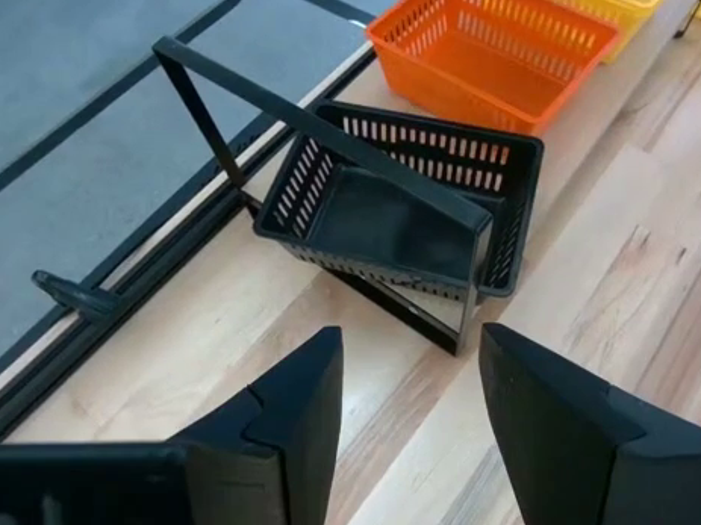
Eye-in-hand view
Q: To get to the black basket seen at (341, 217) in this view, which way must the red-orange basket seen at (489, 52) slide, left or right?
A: left
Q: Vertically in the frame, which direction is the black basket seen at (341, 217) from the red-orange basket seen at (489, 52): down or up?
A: down
